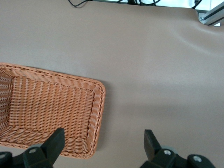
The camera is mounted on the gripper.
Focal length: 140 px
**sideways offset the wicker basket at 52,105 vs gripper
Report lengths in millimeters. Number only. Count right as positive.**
-196

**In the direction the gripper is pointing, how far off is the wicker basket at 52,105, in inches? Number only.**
11.6

